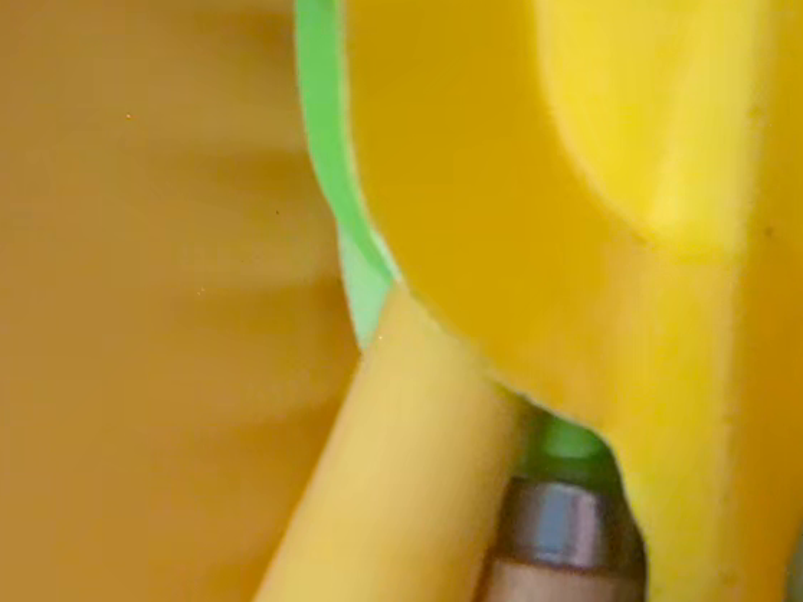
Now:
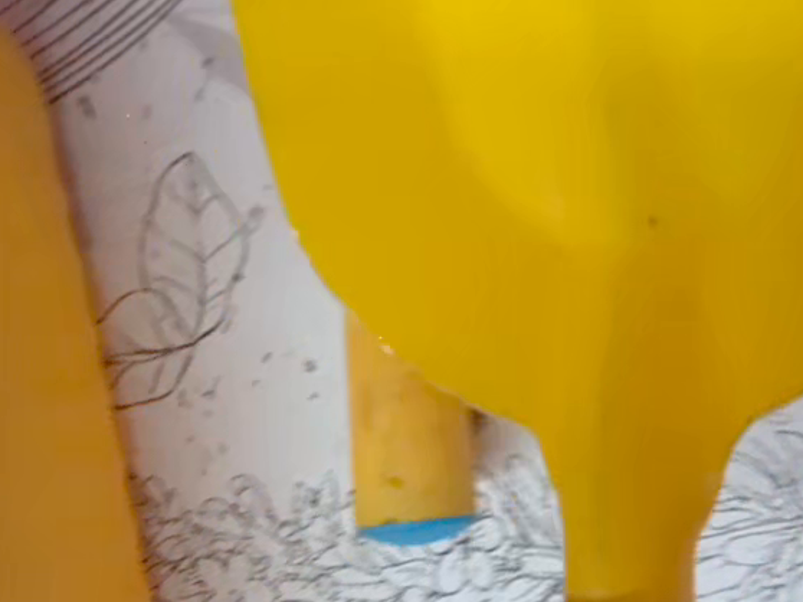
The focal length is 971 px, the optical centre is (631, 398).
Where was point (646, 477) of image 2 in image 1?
moved
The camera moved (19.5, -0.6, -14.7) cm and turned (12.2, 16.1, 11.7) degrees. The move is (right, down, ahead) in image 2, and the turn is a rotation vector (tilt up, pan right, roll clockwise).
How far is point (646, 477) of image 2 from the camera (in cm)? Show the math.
In image 1: it moved, so can't triangulate
Depth ≈ 8.5 cm
